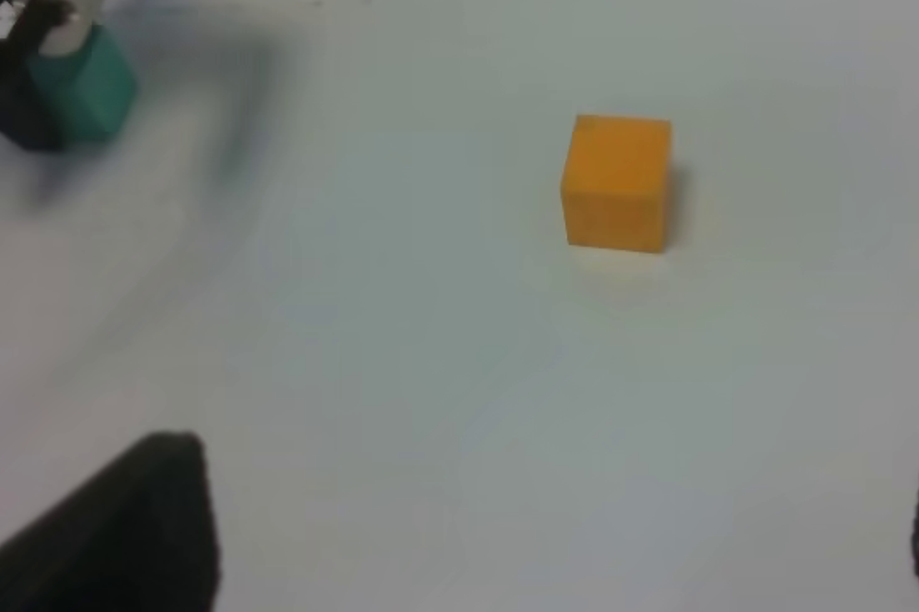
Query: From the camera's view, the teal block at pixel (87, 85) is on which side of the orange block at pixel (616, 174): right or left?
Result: Left
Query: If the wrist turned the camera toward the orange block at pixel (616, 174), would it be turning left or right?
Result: Right
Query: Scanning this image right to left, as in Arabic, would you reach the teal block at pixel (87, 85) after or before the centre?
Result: After
